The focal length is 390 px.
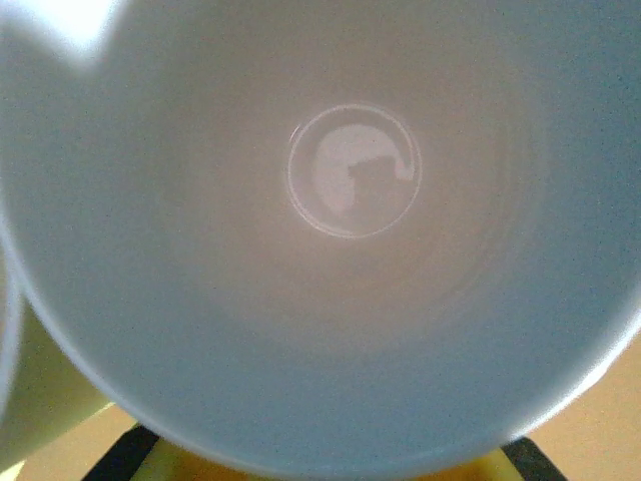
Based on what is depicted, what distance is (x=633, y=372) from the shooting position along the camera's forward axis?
127 millimetres

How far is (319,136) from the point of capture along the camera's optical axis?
130mm

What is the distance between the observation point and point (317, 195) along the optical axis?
132mm

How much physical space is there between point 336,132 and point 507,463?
10.3cm

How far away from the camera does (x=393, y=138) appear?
125mm

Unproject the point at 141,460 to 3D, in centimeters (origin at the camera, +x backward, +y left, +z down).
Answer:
(-5.3, 2.5, 3.1)

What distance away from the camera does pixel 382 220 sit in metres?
0.129

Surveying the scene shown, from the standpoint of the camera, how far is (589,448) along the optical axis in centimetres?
13.0

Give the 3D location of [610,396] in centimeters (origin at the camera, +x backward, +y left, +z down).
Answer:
(-12.9, -9.7, 5.2)

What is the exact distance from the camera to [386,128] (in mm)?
125

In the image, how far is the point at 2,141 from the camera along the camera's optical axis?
5.3 centimetres

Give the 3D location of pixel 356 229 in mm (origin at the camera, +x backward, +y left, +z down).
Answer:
(-131, -12, -3)

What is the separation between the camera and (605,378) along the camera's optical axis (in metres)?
0.129
